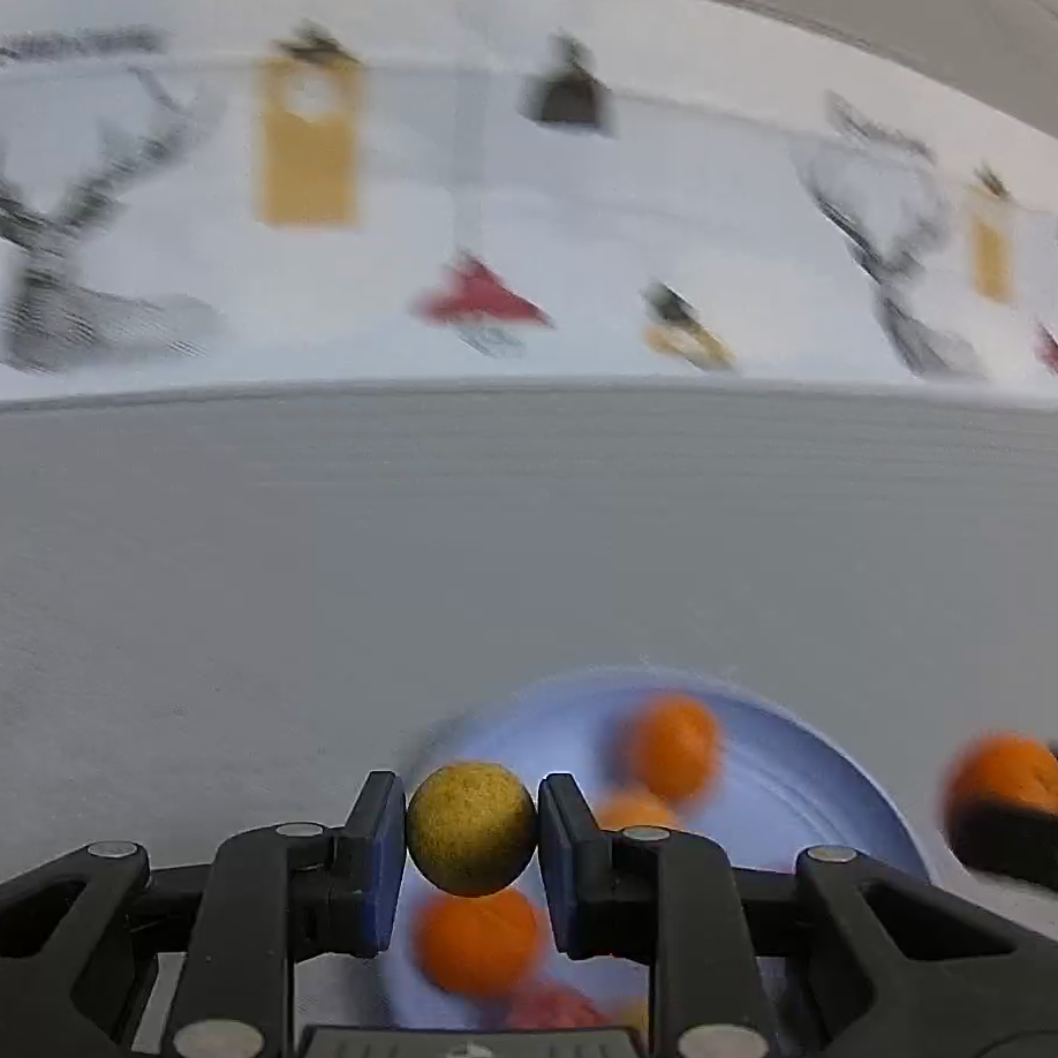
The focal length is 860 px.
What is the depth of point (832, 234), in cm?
59.3
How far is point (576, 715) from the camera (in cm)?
30.4
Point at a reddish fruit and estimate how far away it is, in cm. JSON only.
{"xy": [554, 1004], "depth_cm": 22.4}
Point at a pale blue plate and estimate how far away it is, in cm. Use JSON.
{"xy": [802, 773], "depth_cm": 30.8}
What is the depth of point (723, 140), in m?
0.537
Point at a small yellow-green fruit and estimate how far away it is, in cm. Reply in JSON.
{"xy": [470, 828], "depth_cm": 14.2}
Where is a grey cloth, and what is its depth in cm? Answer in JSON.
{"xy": [157, 566], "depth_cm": 33.2}
